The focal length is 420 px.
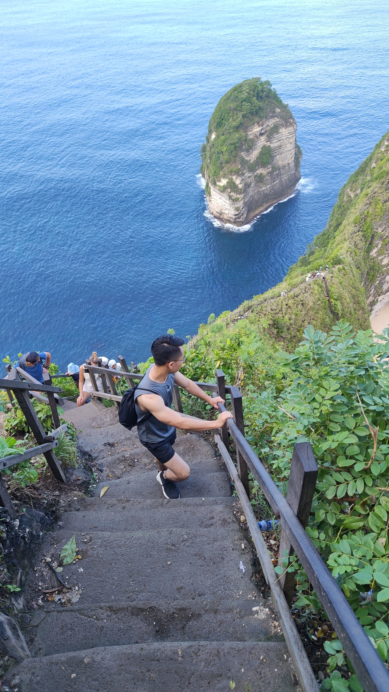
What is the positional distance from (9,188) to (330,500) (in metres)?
77.3

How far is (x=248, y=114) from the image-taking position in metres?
56.6

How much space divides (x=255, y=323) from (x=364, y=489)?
24.4m

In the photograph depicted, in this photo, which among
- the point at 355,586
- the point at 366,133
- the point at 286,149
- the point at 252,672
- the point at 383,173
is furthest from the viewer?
the point at 366,133

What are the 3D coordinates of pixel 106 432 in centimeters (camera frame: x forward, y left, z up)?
(698, 146, -143)

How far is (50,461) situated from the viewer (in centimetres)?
411

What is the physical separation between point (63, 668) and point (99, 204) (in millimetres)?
69175

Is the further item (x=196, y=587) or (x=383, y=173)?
(x=383, y=173)

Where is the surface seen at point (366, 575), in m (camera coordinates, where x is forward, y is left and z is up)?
(1.53, -0.63, -0.83)

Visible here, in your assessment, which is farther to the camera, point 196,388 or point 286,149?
point 286,149

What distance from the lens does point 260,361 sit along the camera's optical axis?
24.8 feet

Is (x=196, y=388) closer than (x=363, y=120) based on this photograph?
Yes

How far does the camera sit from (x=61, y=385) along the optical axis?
38.3 ft

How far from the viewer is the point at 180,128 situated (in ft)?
260

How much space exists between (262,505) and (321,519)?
4.52 ft

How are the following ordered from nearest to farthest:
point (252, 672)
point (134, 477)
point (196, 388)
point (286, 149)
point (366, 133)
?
point (252, 672)
point (196, 388)
point (134, 477)
point (286, 149)
point (366, 133)

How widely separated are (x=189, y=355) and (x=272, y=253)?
48319mm

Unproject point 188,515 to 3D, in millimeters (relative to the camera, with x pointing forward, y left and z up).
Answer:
(3504, 46, -1410)

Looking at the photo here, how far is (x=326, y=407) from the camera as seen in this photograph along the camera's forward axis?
7.52 ft

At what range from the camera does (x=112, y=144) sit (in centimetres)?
7850

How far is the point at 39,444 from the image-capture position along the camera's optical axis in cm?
412

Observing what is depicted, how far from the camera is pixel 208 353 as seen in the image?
22.0 feet

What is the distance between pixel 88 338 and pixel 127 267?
13.1 m
